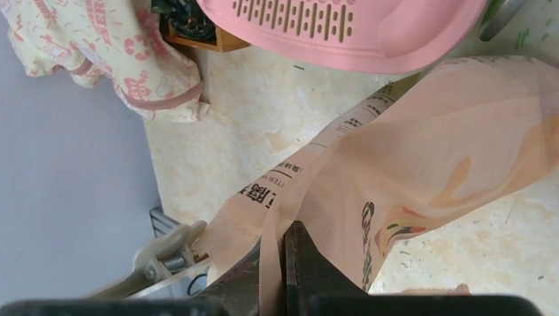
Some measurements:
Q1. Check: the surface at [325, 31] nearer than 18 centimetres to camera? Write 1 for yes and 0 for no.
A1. 0

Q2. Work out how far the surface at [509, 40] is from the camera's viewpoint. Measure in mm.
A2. 286 millimetres

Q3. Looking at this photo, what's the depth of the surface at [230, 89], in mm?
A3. 520 millimetres

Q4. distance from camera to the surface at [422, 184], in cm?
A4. 18.1 centimetres

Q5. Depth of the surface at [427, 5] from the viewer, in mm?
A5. 224 millimetres

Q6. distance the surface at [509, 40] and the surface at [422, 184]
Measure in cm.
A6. 18.2 centimetres

